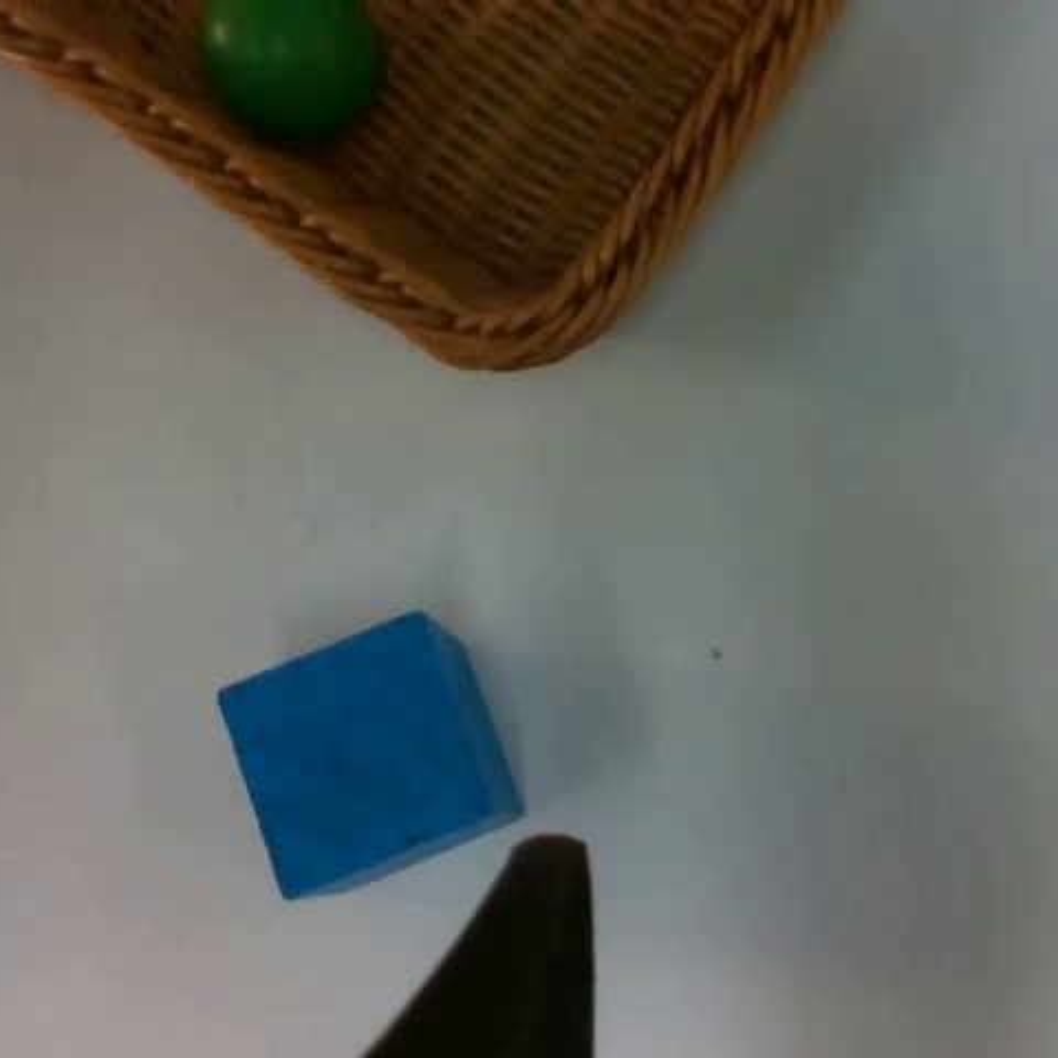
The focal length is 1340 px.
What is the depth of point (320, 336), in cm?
37.3
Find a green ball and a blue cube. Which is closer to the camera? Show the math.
Green ball: at (287, 60), depth ≈ 33.8 cm
Blue cube: at (369, 754), depth ≈ 30.1 cm
Depths: 30.1 < 33.8
Closer: blue cube
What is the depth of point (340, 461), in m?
0.37
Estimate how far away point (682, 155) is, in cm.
30.9
